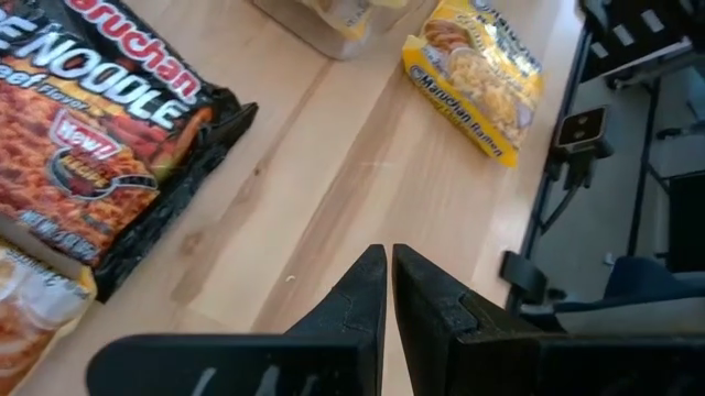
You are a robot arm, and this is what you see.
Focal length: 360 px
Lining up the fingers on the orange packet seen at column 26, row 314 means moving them 13.5 centimetres left and 3.1 centimetres down.
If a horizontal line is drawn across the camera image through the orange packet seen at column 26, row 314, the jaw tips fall above it.
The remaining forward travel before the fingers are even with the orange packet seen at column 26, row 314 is 1.5 centimetres.
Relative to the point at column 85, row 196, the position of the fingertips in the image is lower.
